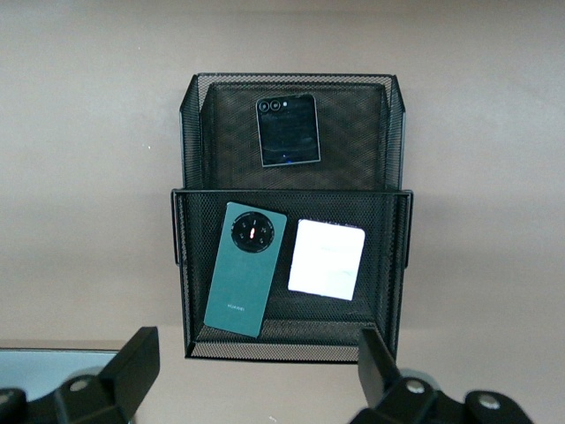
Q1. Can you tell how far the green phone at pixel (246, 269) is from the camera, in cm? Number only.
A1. 39.1

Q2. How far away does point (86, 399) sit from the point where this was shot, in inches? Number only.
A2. 3.9

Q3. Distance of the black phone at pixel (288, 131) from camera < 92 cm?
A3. Yep

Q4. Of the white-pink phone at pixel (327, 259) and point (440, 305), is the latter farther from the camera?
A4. Yep

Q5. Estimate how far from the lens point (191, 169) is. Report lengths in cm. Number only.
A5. 40.4

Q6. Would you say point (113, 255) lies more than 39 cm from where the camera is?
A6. Yep

